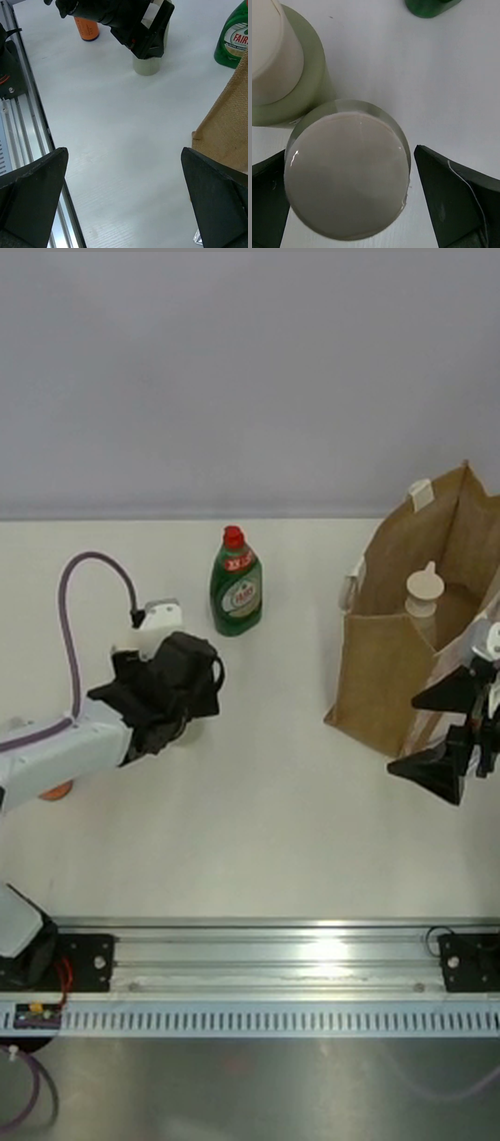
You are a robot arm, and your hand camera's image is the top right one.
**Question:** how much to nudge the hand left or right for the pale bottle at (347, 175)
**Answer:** Left: 0.003 metres

